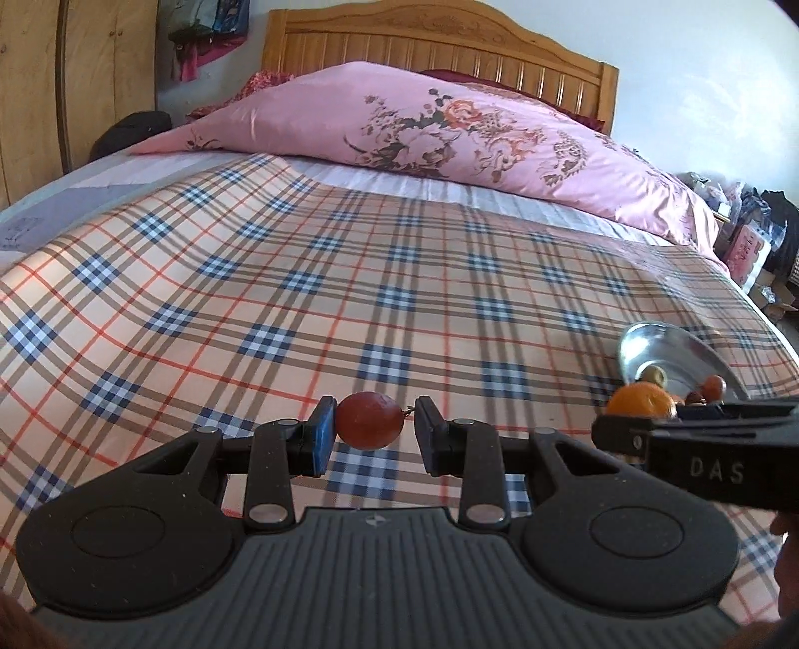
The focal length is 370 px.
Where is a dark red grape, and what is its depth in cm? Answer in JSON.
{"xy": [370, 420], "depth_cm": 13.9}
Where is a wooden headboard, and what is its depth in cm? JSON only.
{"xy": [439, 56], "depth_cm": 156.4}
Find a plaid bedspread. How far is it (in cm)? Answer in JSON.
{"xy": [308, 278], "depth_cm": 38.6}
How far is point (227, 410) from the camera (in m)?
0.240
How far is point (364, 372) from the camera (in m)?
0.286
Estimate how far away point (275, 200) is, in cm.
54.5
